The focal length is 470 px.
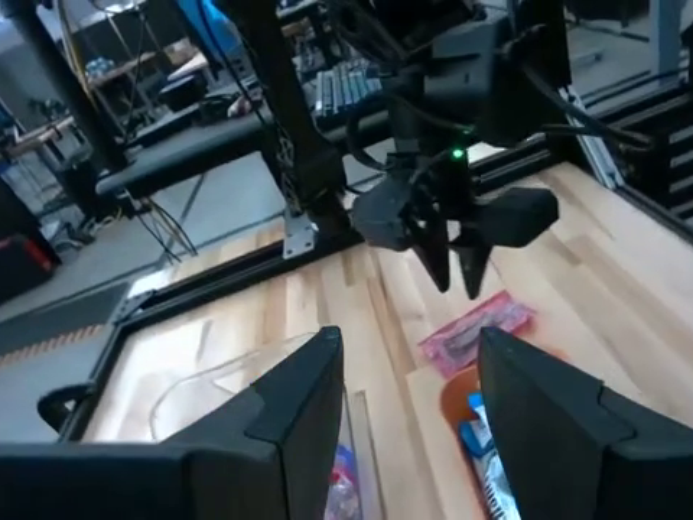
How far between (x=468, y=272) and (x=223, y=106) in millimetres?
858

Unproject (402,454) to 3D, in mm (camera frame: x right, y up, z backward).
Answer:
(48, -166, -395)

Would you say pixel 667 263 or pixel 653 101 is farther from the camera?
pixel 653 101

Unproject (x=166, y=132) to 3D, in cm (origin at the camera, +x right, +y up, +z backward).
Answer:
(-42.9, 30.6, -114.2)

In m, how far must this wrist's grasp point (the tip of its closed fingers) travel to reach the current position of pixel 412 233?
0.237

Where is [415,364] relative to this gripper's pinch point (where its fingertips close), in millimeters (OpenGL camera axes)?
(54, -86, -362)

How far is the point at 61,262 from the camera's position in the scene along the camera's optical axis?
4016mm

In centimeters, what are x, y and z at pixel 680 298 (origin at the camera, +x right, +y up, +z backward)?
(30.5, -3.5, -40.8)

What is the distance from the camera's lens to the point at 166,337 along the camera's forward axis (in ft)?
2.288

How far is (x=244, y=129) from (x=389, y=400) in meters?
0.706

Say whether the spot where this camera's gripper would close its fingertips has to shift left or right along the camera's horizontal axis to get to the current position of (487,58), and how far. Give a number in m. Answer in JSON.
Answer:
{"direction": "right", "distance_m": 0.068}

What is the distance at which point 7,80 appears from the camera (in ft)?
14.149

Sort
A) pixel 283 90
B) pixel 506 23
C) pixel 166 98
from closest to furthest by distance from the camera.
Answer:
pixel 506 23
pixel 283 90
pixel 166 98

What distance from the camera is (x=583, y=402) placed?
0.067m

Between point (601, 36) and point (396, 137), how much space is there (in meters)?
4.007

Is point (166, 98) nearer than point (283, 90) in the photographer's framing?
No

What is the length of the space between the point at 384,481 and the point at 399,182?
24.3cm

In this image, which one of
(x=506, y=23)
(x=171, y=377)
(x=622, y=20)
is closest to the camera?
(x=506, y=23)

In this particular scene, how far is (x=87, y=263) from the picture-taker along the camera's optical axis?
12.368 ft

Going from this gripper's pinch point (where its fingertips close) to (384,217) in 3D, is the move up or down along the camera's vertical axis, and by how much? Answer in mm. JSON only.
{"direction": "up", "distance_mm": 51}

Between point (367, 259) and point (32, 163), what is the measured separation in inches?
196.96

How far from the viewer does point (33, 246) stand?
377.5cm

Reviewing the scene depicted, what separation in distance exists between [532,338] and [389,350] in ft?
0.483

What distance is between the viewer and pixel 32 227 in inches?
152.65

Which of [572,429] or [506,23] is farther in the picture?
[506,23]

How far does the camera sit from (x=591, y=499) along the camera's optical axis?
6.0cm

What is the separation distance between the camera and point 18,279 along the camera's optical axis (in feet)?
12.196
